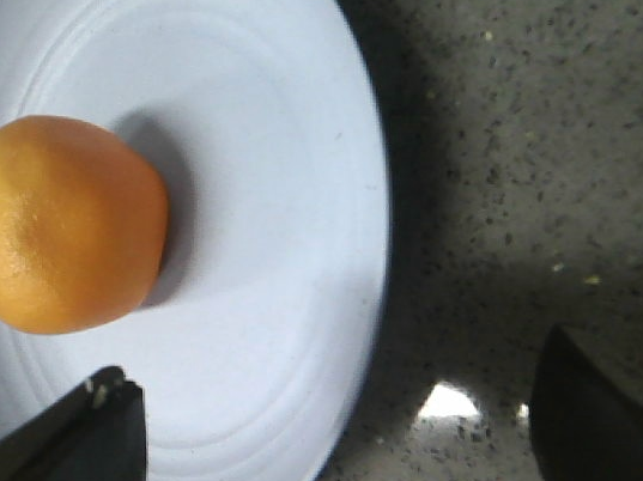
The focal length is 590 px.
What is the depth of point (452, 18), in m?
0.172
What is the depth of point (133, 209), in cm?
19.4
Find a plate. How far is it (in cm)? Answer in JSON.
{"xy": [226, 72], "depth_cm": 21.0}
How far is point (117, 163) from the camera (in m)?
0.197
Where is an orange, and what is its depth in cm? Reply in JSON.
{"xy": [59, 208], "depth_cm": 18.0}
